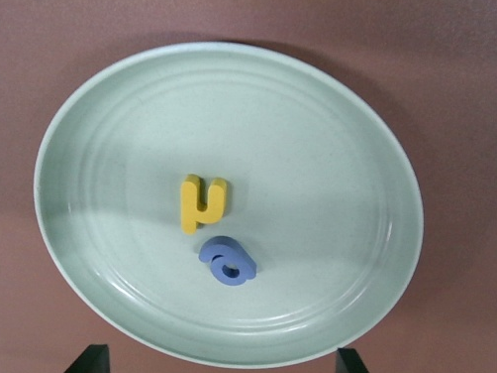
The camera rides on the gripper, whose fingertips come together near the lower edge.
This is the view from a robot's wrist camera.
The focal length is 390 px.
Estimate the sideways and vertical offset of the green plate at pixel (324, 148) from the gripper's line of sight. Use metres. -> 0.048 to the right, then 0.095 up
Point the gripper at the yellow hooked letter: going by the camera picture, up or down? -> up
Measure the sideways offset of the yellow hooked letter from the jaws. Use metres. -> 0.020 to the left
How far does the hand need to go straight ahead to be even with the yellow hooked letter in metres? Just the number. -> 0.046
